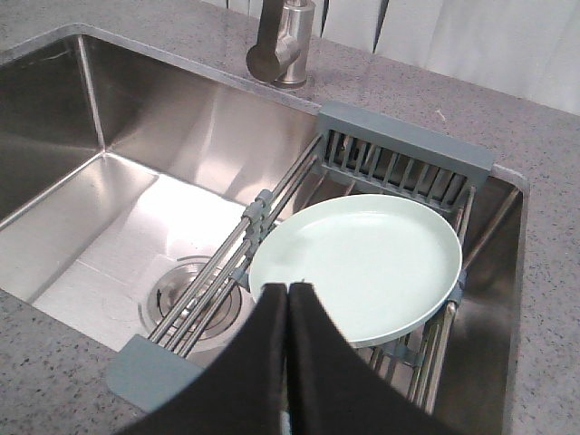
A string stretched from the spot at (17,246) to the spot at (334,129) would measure 42.4 centimeters.
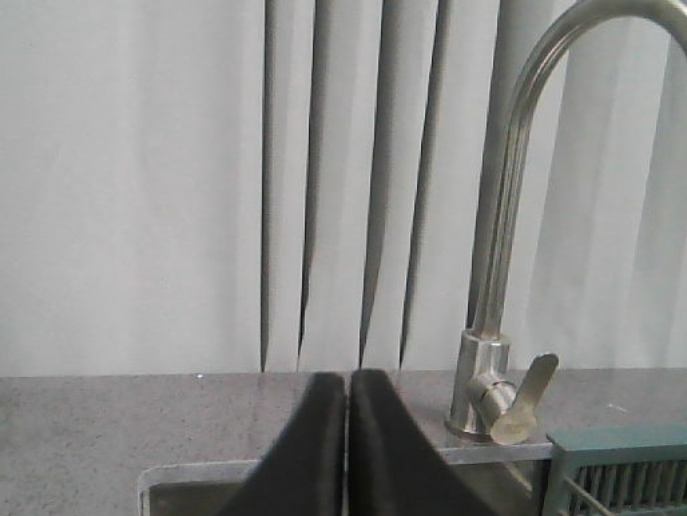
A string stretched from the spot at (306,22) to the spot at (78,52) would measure 20.5 centimeters.
